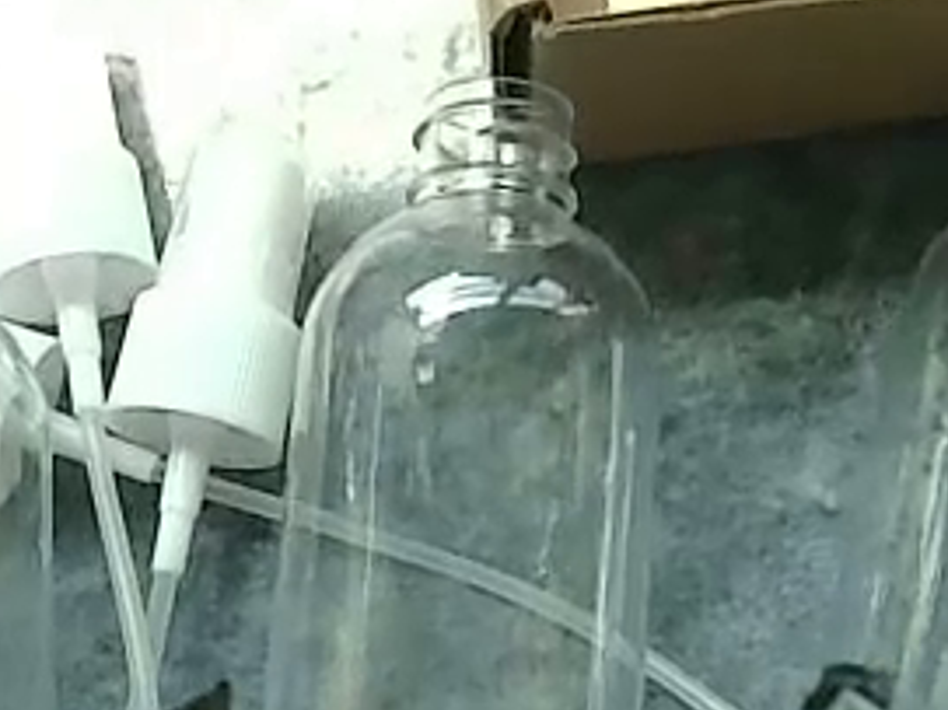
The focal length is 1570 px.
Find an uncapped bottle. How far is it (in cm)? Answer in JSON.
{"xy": [446, 480], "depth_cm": 20.5}
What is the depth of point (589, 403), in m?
0.204
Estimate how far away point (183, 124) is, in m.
0.221
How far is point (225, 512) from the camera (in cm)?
20.9
